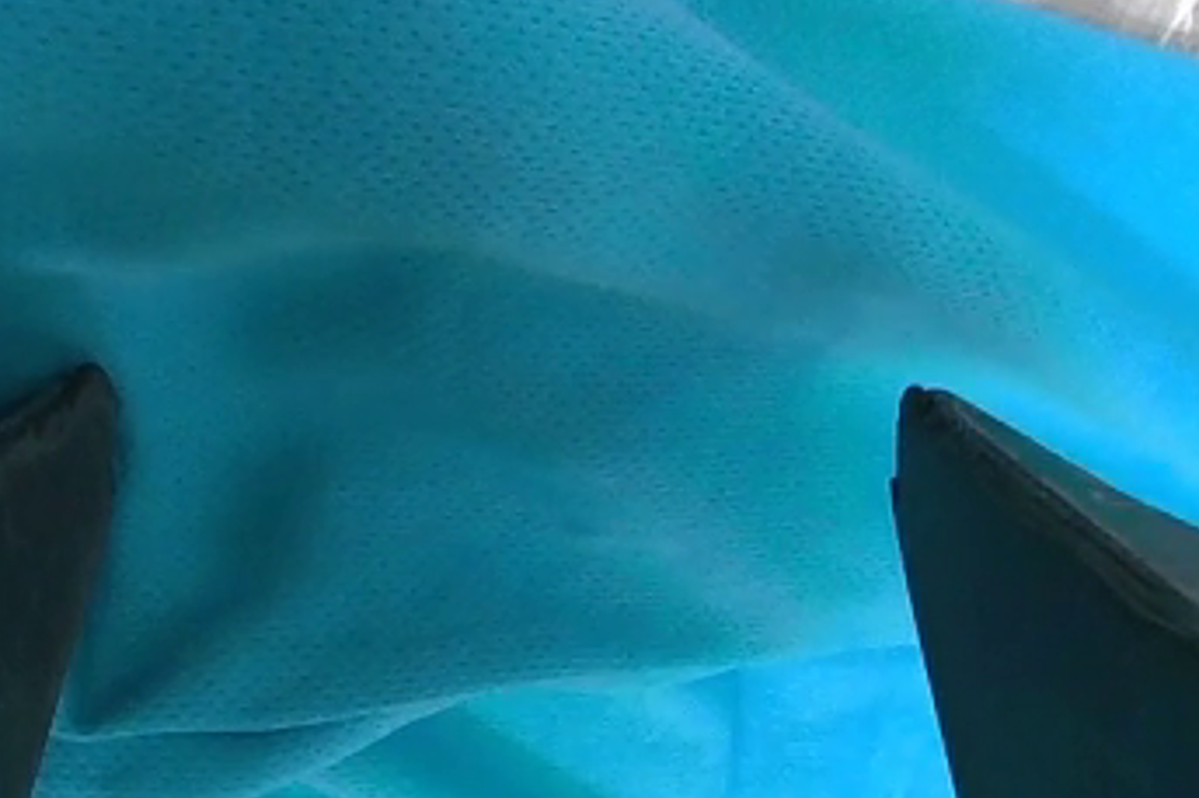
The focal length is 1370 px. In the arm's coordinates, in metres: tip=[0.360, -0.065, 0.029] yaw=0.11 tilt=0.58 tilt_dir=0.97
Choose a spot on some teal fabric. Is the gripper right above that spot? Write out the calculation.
Teal fabric: pixel (507, 221)
Spot straight below the gripper: (444, 332)
Offset right in the image ≈ 0.006 m
Offset up in the image ≈ 0.016 m
Image right, in the arm's axes = (cos(yaw), sin(yaw)) = (cos(0.11), sin(0.11)) = (0.994, 0.110)
Image up, in the arm's axes = (-sin(yaw), cos(yaw)) = (-0.110, 0.994)
Move = offset right · image right + offset up · image up = 0.006 · (0.994, 0.110) + 0.016 · (-0.110, 0.994) = (0.004, 0.017) m
Target = tip + move = (0.360, -0.065) + (0.004, 0.017) = (0.364, -0.048) m
Distance to move = √(0.004² + 0.017²) = 0.017 m
Lined up (within 0.02 m)? 0.017 < 0.02, so yes
